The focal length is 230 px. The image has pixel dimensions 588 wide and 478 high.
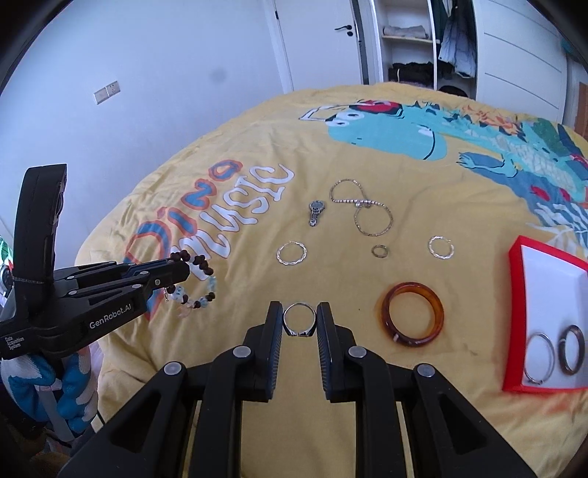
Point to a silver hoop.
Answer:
[539,359]

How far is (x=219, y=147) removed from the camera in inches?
24.19

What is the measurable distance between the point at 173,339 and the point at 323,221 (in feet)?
0.878

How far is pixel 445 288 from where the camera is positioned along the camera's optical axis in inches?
9.03

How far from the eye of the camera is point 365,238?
30.0 centimetres

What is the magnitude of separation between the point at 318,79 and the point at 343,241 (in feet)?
7.105

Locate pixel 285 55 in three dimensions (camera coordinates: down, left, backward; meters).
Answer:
(-1.985, 0.142, -1.670)

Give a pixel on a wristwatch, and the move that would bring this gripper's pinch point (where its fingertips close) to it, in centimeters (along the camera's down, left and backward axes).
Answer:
[315,212], offset (-9.6, -2.4, -22.1)

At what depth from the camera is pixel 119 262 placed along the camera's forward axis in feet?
1.184

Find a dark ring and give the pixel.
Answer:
[572, 349]

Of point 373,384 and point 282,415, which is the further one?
point 282,415

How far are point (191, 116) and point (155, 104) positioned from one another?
0.323m

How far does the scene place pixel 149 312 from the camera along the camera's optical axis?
0.888 feet

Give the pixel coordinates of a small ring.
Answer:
(379, 251)

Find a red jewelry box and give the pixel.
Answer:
[516,320]

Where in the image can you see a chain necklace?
[362, 213]

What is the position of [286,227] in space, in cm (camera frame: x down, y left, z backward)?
(-3.5, 1.9, -33.8)

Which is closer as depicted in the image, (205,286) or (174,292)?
(174,292)

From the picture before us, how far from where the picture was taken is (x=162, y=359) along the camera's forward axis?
223 millimetres

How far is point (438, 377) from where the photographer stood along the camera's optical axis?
0.059 metres

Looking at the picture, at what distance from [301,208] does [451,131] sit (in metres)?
0.531

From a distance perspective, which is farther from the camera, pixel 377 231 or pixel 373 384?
pixel 377 231

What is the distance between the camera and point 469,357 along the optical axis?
0.559 ft
